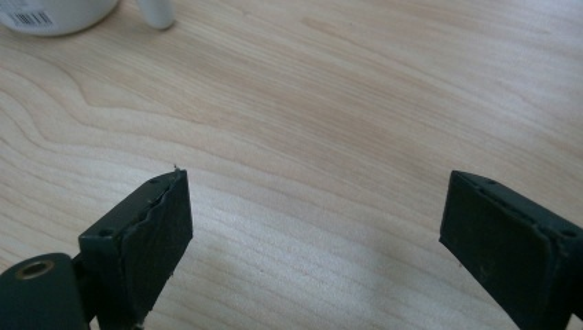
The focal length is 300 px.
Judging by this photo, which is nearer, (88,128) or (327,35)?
(88,128)

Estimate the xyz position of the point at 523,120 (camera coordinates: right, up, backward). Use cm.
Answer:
(12.0, 2.3, -15.3)

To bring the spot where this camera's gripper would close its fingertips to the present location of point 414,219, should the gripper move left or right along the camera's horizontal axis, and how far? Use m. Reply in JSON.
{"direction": "right", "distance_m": 0.044}

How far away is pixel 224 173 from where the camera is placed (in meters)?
0.134

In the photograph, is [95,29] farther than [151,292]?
Yes

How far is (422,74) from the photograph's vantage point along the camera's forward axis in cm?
16.6

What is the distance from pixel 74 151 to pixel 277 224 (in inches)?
3.91

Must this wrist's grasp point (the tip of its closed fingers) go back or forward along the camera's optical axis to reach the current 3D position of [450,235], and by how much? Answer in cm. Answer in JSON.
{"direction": "back", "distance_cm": 2.4}

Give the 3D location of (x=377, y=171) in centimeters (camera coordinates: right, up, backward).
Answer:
(4.0, -0.3, -13.7)

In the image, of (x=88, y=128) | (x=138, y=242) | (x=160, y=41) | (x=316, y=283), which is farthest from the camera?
(x=160, y=41)

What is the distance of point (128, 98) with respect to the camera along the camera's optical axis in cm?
15.2

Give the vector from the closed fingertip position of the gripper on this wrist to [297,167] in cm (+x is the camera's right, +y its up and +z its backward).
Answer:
(-0.6, 0.5, -2.5)

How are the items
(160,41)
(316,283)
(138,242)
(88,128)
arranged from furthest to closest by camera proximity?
(160,41) → (88,128) → (316,283) → (138,242)

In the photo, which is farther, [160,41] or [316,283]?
[160,41]

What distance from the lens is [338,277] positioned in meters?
0.116

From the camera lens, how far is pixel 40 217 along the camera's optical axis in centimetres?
12.2

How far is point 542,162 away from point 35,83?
257 mm

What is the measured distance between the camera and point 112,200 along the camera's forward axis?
0.415 feet

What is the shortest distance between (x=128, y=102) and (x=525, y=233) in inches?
6.50

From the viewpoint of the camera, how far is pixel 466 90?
0.529 ft

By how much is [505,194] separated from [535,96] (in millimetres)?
125

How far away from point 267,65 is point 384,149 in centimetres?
7.8

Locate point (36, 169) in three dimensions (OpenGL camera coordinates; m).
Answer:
(-0.113, -0.002, -0.132)

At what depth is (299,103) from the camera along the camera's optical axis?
15.4cm

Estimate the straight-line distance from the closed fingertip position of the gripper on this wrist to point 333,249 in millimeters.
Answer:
30

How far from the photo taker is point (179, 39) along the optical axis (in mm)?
173
